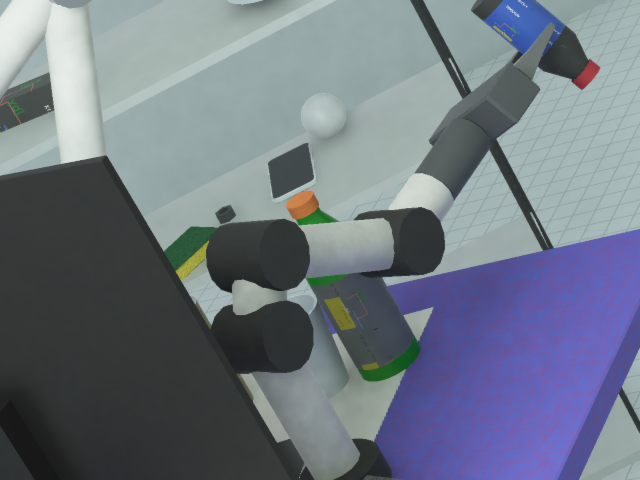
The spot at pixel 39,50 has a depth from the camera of 5.80m.
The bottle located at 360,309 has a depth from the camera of 2.92m.
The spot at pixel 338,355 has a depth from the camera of 2.98m.
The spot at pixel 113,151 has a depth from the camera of 5.90m.
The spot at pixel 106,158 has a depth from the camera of 2.39m.
